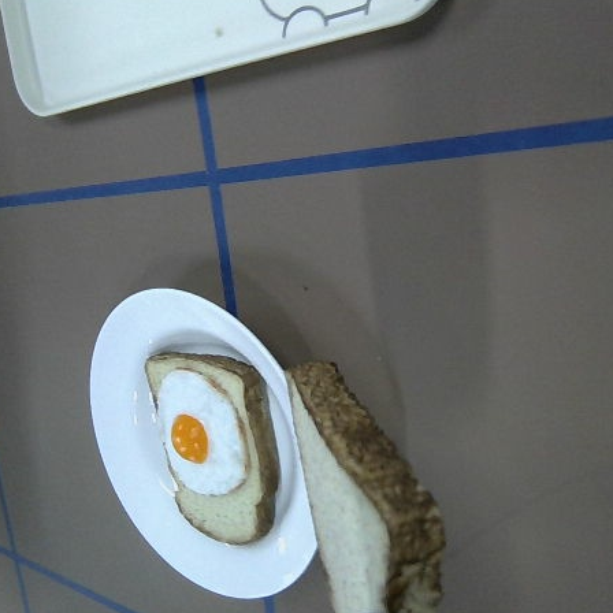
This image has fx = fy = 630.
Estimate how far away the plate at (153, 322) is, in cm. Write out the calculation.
Actual size ≈ 22.5 cm
Edges: (168, 289), (225, 594)
Size in the image = sqrt((225 - 168)^2 + (594 - 289)^2) = 310 px
Distance from the camera = focal length * actual size / size in the image = 630 * 22.5 / 310 = 45.7 cm
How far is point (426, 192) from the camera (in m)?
0.335
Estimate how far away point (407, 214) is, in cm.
34.4
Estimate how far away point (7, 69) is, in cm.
52.8
